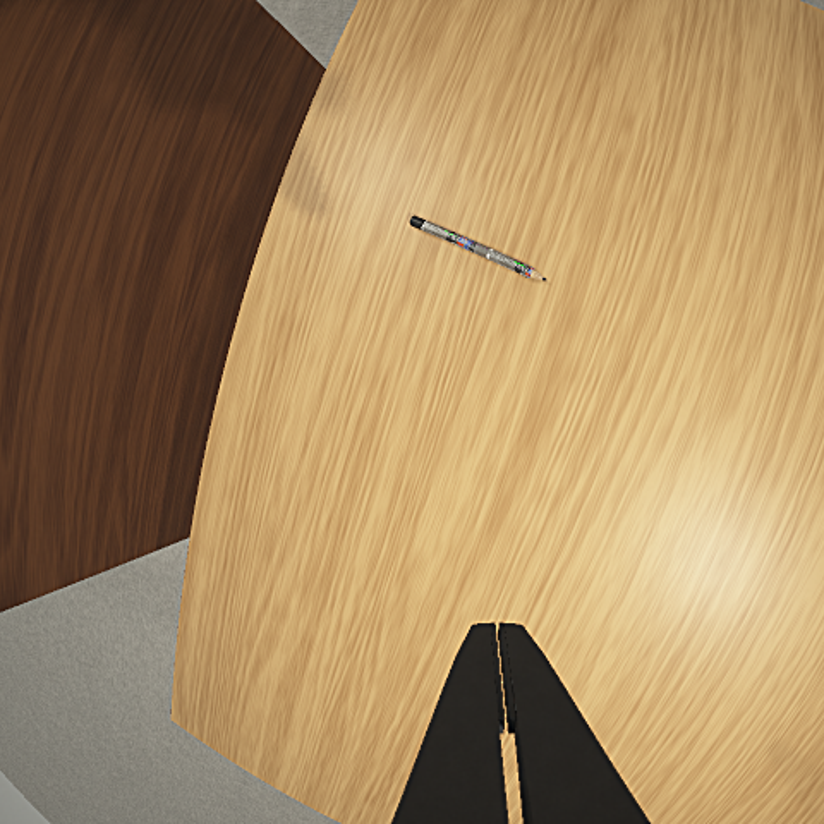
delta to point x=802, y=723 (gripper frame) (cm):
29.7 right, then 24.7 down, then 19.2 forward
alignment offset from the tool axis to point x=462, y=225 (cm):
1.0 left, then 16.3 up
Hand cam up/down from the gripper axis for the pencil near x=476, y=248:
up
